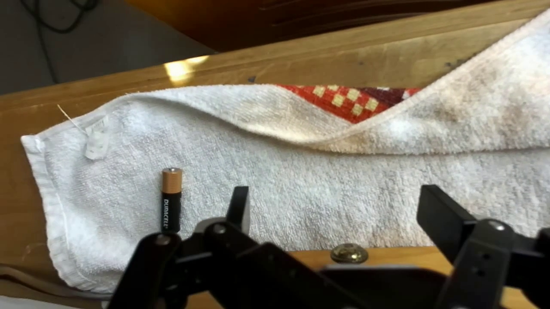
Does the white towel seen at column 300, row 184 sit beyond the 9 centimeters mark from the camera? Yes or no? Yes.
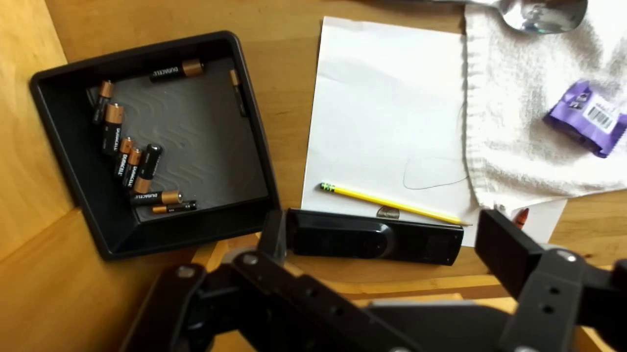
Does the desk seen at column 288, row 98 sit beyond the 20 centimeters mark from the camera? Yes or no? Yes.
